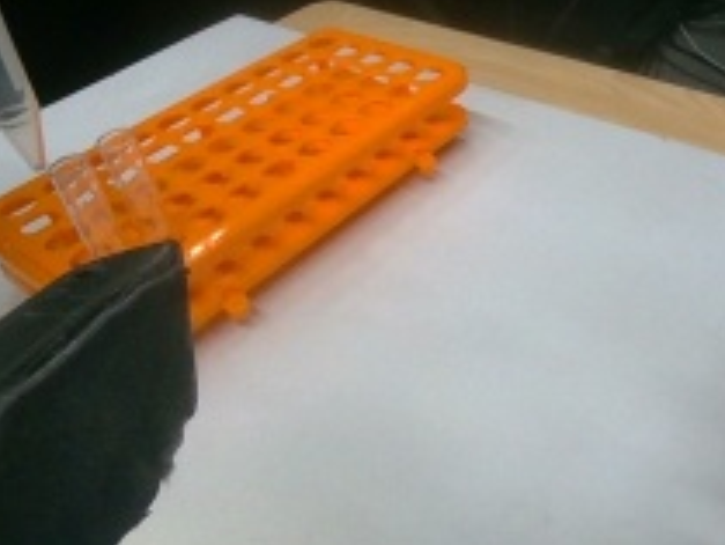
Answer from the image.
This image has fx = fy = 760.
Query: Along the viewing direction, how far away is the spot at pixel (x=123, y=5)? Use centimetres. Format: JSON
Result: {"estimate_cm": 119.2}
Query: Along the viewing direction, how far away is the spot at pixel (x=109, y=140)? Use centimetres. Format: JSON
Result: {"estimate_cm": 32.0}
Query: Along the viewing direction, how far away is the spot at pixel (x=463, y=22)? Use centimetres. Format: JSON
Result: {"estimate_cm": 165.7}
Query: Along the viewing direction, how far away is the spot at pixel (x=636, y=359)? Use centimetres. Format: JSON
Result: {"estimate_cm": 30.8}
Query: Along the viewing direction, how far away is the spot at pixel (x=282, y=185)? Use centimetres. Format: JSON
Result: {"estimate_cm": 36.5}
Query: Along the viewing direction, how far away is the spot at pixel (x=272, y=130)? Use centimetres. Format: JSON
Result: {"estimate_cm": 40.6}
